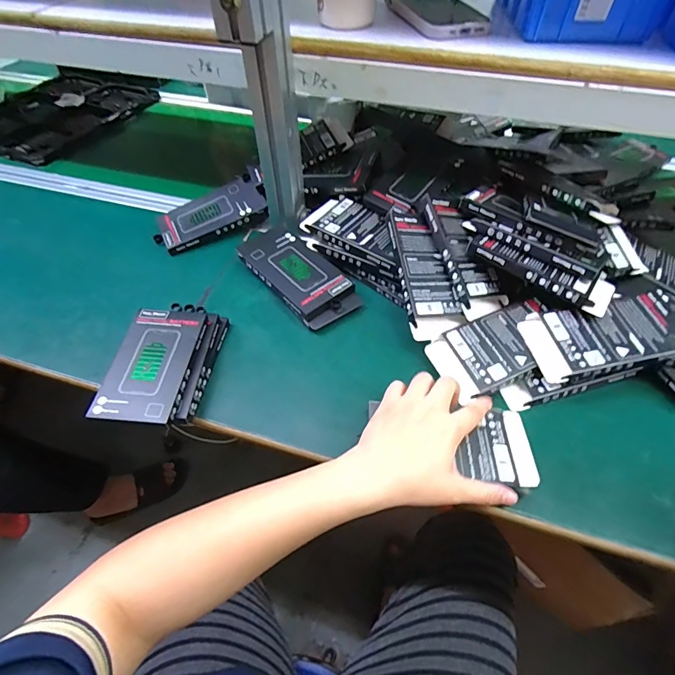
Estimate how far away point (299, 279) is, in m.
0.51
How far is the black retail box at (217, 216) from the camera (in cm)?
60.0
